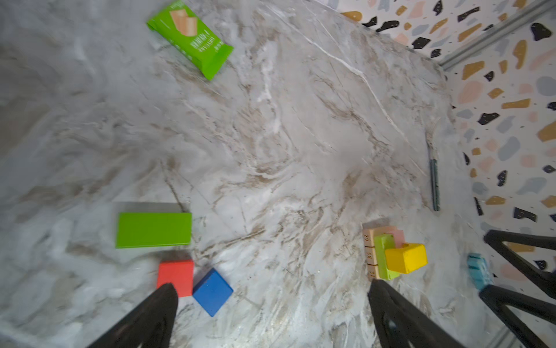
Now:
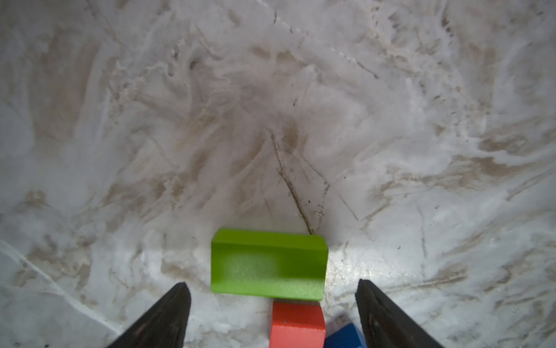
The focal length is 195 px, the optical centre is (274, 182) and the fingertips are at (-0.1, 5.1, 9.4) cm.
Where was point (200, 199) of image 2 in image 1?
[110, 195]
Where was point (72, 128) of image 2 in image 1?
[9, 149]
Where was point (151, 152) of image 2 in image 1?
[76, 167]
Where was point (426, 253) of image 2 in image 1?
[245, 219]
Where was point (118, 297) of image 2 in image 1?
[8, 283]
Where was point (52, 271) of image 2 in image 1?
out of view
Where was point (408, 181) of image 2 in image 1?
[230, 184]
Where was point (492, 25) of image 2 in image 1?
[250, 130]
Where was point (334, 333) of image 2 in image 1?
[202, 277]
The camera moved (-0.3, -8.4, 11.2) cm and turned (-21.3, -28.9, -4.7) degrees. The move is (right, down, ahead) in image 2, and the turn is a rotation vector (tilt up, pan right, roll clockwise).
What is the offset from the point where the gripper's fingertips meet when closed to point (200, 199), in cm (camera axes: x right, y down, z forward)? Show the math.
In image 1: (110, 195)
Lens distortion: small
Corrected for the turn = (110, 195) rotated by (21.3, 28.9, 4.7) degrees = (234, 117)
Shift in y = 117 − 199 = -82 px
Pixels from centre = 117 − 182 = -65 px
Depth = (focal length × move down − pixels from centre × move ahead) ÷ shift = (195 × (-8.4) − (-65) × 11.2) ÷ (-82) = (-1638 − (-728)) ÷ (-82) = -910 ÷ (-82) = 11.1 cm
Right of the camera = (x − centre x) × depth ÷ focal length = (200 − 274) × 11.1 ÷ 195 = -4.2 cm
Down from the camera = (y − centre y) × depth ÷ focal length = (199 − 182) × 11.1 ÷ 195 = 1.0 cm
Offset = (right, down, depth) − fingertips = (-4.2, 1.0, 11.1) − (-0.1, 5.1, 9.4) = (-4.1, -4.1, 1.7) cm
Between the fingers? no
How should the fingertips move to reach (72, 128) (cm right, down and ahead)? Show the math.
In image 1: (9, 149)
Lens distortion: small
Corrected for the turn = (9, 149) rotated by (21.3, 28.9, 4.7) degrees = (174, 81)
Shift in x = 174 − 72 = 102 px
Pixels from centre = 174 − 274 = -100 px
Depth = (focal length × move right − pixels from centre × move ahead) ÷ shift = (195 × (-0.3) − (-100) × 11.2) ÷ 102 = (-58.5 − (-1120)) ÷ 102 = 1061.5 ÷ 102 = 10.4 cm
Right of the camera = (x − centre x) × depth ÷ focal length = (72 − 274) × 10.4 ÷ 195 = -10.8 cm
Down from the camera = (y − centre y) × depth ÷ focal length = (128 − 182) × 10.4 ÷ 195 = -2.9 cm
Offset = (right, down, depth) − fingertips = (-10.8, -2.9, 10.4) − (-0.1, 5.1, 9.4) = (-10.7, -8.0, 1.0) cm
Between the fingers? no
